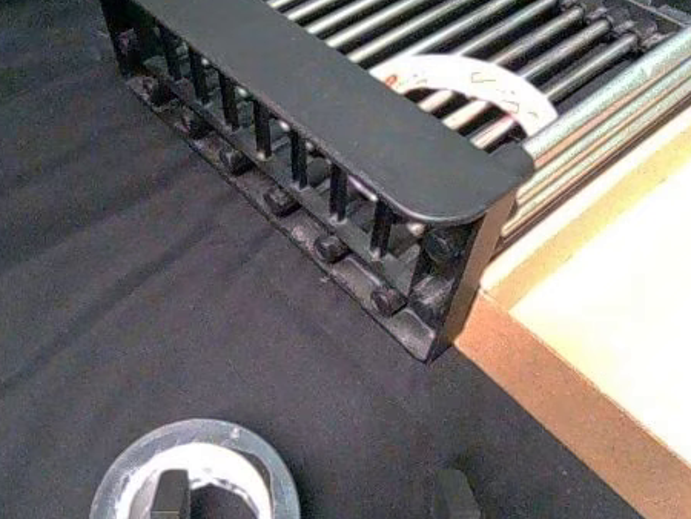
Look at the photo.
What distance is pixel x=633, y=111 from the camera at?
Answer:
about 214 millimeters
How big is the depth gap between pixel x=0, y=254 and pixel x=275, y=496?
Answer:
about 78 millimeters
Tell me whether pixel x=482, y=464 is closer to the camera than pixel x=52, y=237. Answer yes or no.
Answer:
yes
How far back from the lens is pixel x=20, y=145?
Answer:
about 284 millimeters
What is the distance between the camera and pixel x=108, y=60?
Answer:
about 326 millimeters
